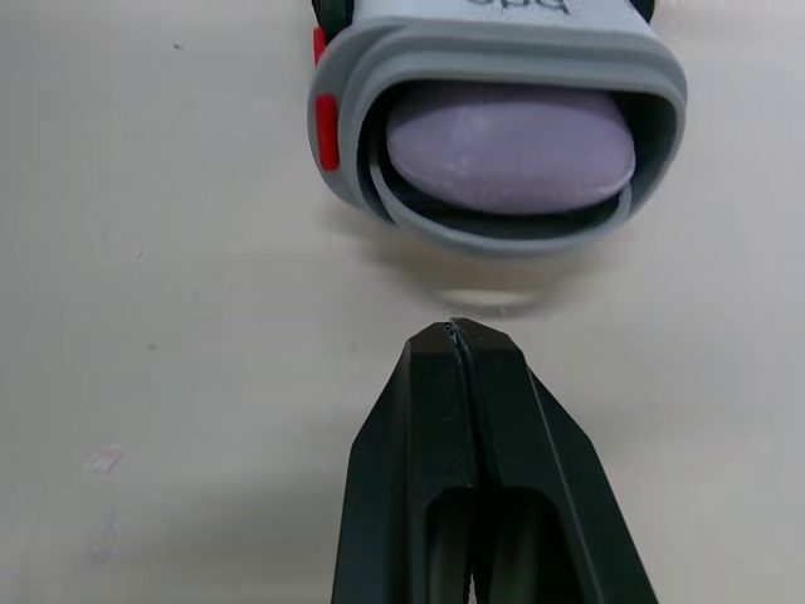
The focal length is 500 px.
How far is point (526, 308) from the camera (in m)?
0.12
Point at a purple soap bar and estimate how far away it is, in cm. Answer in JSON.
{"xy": [484, 147], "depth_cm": 8.9}
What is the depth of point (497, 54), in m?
0.09
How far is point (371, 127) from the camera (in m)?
0.10
